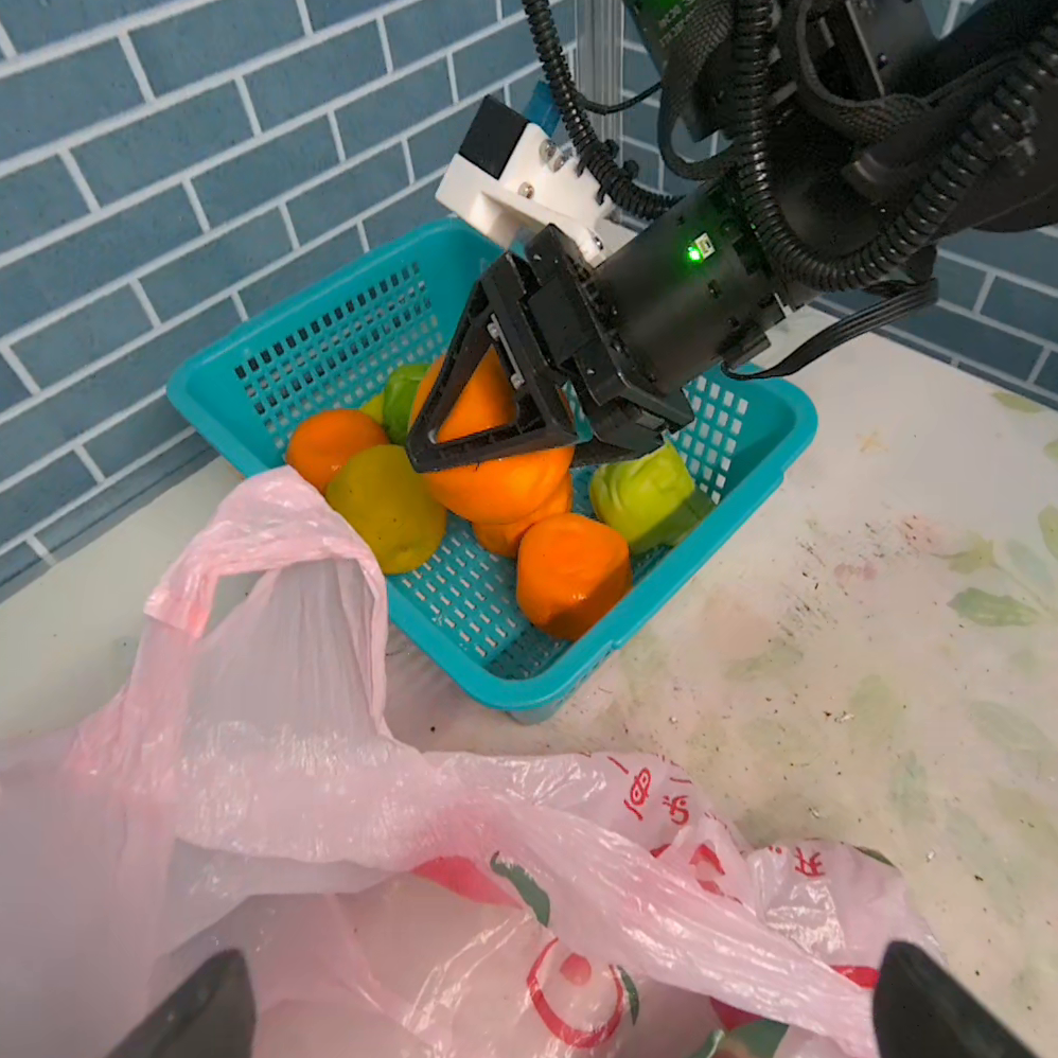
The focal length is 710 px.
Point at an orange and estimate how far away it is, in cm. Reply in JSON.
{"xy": [574, 584], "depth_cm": 42.7}
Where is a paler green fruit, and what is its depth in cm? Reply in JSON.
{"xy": [651, 500], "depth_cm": 45.4}
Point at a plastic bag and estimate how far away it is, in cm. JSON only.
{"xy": [531, 1018], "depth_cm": 34.0}
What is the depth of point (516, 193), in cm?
30.6
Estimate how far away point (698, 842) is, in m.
0.272
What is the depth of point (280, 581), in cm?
21.7
